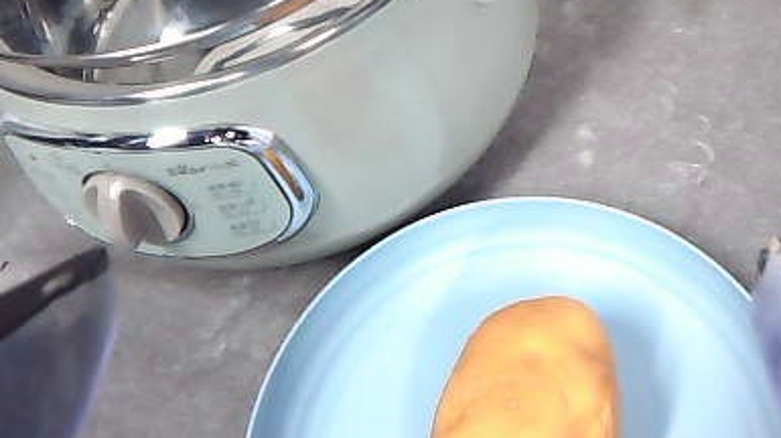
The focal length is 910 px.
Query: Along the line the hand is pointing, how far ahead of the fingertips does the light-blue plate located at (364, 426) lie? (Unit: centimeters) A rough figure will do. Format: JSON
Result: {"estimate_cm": 17}
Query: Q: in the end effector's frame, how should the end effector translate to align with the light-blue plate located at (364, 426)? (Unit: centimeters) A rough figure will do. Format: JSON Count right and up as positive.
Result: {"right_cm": -3, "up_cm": -17}
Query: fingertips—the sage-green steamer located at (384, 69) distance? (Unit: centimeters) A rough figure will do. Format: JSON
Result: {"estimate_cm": 20}
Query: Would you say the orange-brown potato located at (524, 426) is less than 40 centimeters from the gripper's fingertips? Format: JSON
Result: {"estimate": true}
